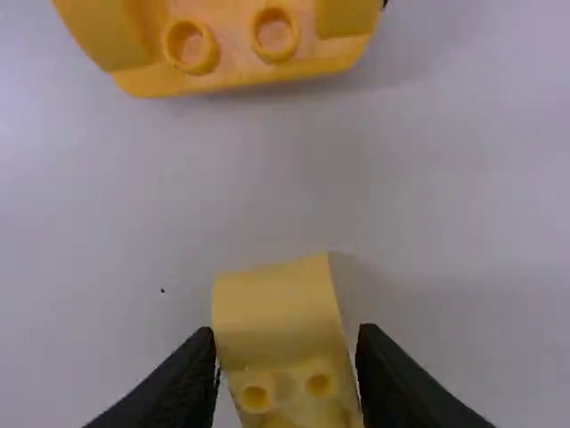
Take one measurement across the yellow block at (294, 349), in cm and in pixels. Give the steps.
True size ~ 3.0 cm
Endpoints: (222, 365), (345, 339)
Size in the image = sqrt((345 - 222)**2 + (365 - 339)**2) = 126 px
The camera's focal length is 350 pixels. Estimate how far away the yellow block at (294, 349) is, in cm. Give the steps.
Distance from the camera = focal length * true size / size in the image = 350 * 3.0 / 126 = 8.3 cm
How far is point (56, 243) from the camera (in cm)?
10.1
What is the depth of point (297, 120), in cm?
8.9
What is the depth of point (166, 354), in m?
0.110
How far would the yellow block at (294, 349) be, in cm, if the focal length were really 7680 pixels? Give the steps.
Distance from the camera = focal length * true size / size in the image = 7680 * 3.0 / 126 = 182.9 cm
